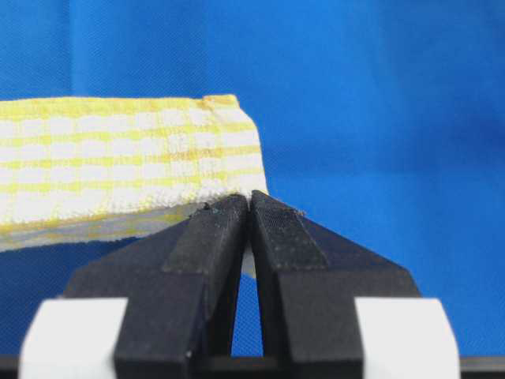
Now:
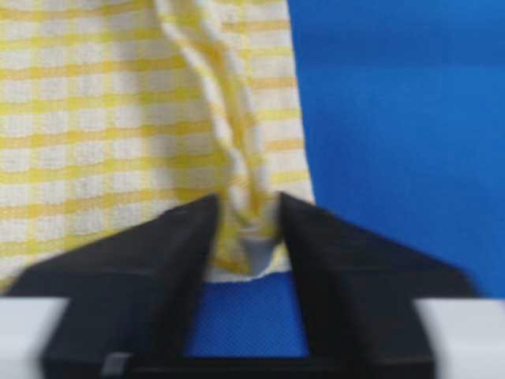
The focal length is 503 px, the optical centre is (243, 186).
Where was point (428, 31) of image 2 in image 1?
[346, 150]
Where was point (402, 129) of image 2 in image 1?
hidden
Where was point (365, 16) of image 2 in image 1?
[291, 139]
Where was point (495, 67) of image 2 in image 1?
[407, 178]
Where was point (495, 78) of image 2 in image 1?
[406, 188]
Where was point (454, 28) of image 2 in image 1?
[369, 145]
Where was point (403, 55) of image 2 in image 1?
[325, 171]
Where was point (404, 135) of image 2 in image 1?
hidden
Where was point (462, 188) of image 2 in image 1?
hidden
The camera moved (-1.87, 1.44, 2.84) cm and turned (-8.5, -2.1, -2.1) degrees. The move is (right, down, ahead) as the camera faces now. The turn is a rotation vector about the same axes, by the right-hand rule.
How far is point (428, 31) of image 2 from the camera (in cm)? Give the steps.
Same point in image 1: (346, 150)
Lens distortion: small
Corrected for the turn = (346, 150) rotated by (8.5, 2.1, 2.1) degrees = (371, 77)
Disparity in x = 371 - 428 = -57 px
Pixels from centre = 371 - 243 = 128 px
Depth = (focal length × move right - pixels from centre × move ahead) / disparity = (503 × (-1.87) - 128 × 2.84) / (-57) = (-940.61 - 363.52) / (-57) = -1304.13 / (-57) = 22.9 cm
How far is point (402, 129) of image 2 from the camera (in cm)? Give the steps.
Same point in image 1: hidden, so can't triangulate
Depth ≈ 21.3 cm
